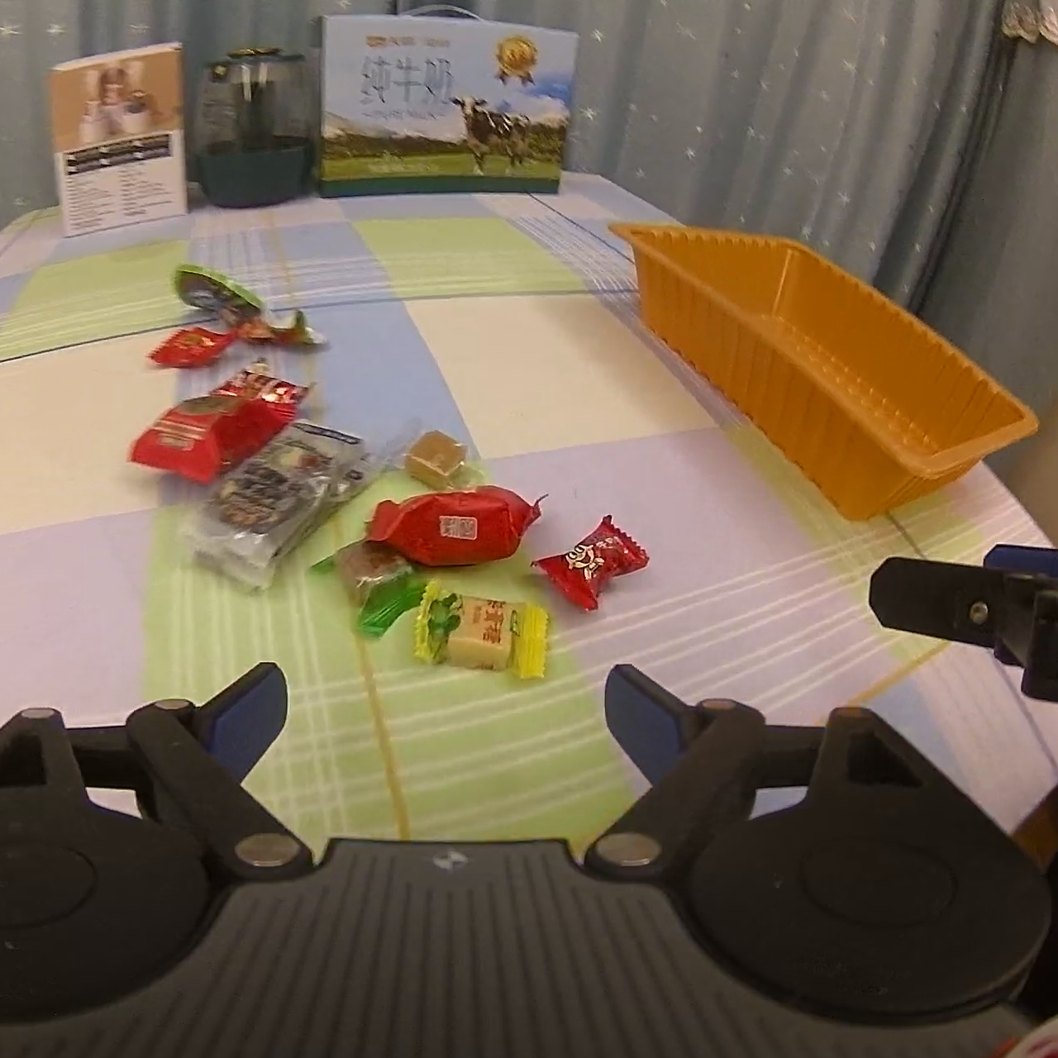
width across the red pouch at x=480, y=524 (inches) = 1.1
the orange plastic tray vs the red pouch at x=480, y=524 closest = red pouch
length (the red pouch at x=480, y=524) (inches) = 2.6
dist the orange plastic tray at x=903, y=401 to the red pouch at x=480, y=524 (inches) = 14.5
